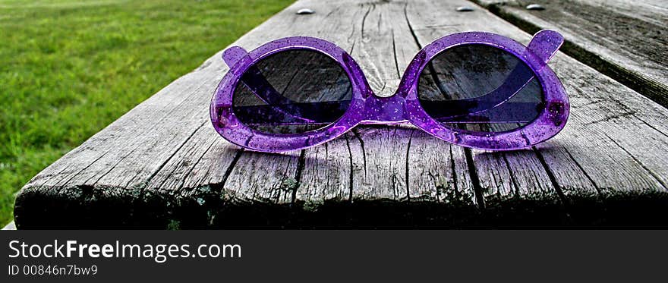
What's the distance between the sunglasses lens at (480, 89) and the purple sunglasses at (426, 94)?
3.2 centimetres

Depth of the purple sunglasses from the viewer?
31.2 centimetres

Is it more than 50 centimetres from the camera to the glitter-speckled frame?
no

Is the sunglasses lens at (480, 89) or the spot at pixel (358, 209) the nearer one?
the spot at pixel (358, 209)

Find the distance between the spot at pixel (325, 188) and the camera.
26.3 centimetres

